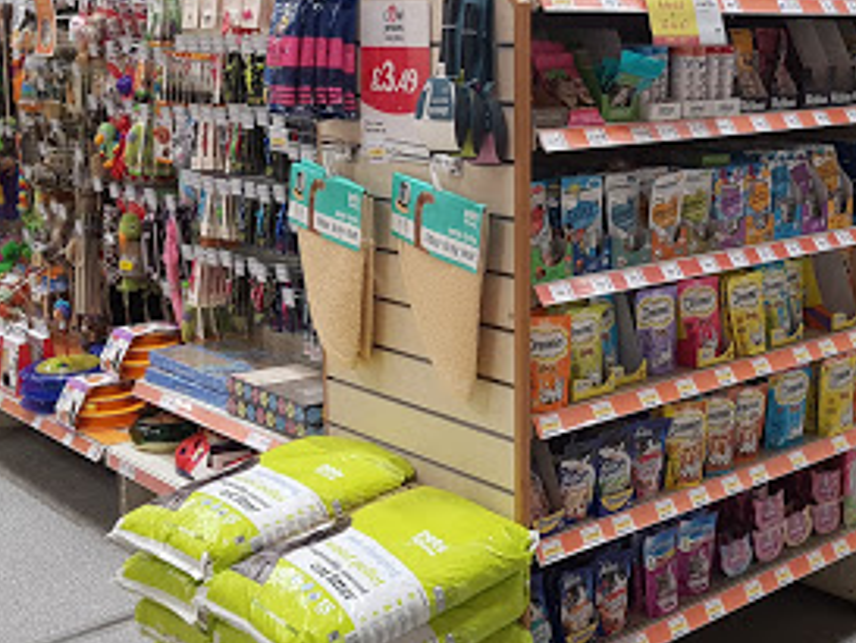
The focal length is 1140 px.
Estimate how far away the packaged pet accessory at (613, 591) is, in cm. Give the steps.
Endpoints: (613, 545), (613, 636)
Real size ≈ 21.5 cm
Size in the image = 636 − 545 = 91 px
Distance from the camera = focal length × real size / size in the image = 1140 × 21.5 / 91 = 269.3 cm
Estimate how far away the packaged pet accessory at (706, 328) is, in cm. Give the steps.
Endpoints: (702, 277), (703, 367)
Real size ≈ 22.3 cm
Size in the image = √((703 − 702)² + (367 − 277)²) = 90 px
Distance from the camera = focal length × real size / size in the image = 1140 × 22.3 / 90 = 282.5 cm
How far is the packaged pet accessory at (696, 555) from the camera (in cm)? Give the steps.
Endpoints: (697, 512), (694, 598)
Real size ≈ 22.0 cm
Size in the image = √((697 − 694)² + (598 − 512)²) = 86 px
Distance from the camera = focal length × real size / size in the image = 1140 × 22.0 / 86 = 291.6 cm
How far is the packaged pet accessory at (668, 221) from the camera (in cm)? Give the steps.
Endpoints: (666, 172), (666, 258)
Real size ≈ 20.7 cm
Size in the image = 258 − 172 = 86 px
Distance from the camera = focal length × real size / size in the image = 1140 × 20.7 / 86 = 274.4 cm
